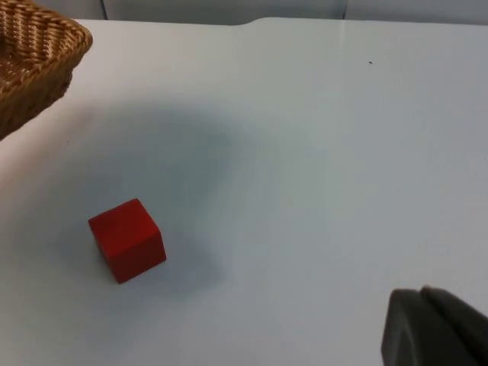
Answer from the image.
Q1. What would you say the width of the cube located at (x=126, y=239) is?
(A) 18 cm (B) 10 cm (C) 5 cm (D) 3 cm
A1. (C) 5 cm

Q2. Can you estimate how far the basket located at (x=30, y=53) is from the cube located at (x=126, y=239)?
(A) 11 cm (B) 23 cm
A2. (B) 23 cm

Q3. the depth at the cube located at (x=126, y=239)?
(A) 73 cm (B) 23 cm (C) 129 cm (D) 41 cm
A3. (D) 41 cm

